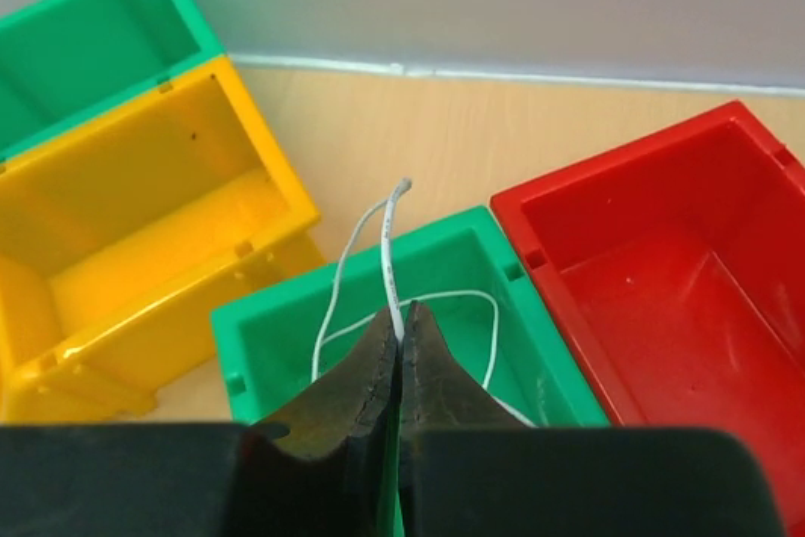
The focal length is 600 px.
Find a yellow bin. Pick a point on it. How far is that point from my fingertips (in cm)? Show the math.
Where the fingertips would meet: pixel (405, 320), depth ~ 14.9 cm
Yellow bin: pixel (109, 238), depth ~ 34.4 cm
Ahead = object depth - fingertip depth = 34.4 - 14.9 = 19.5 cm
Right of the fingertips ~ -17.8 cm
Down from the fingertips ~ -2.2 cm
Total distance = sqrt(ahead**2 + right**2 + down**2) = sqrt(19.5**2 + (-17.8)**2 + (-2.2)**2) = 26.5 cm
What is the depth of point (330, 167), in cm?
36.6
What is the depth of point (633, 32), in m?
0.347
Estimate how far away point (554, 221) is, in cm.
25.9
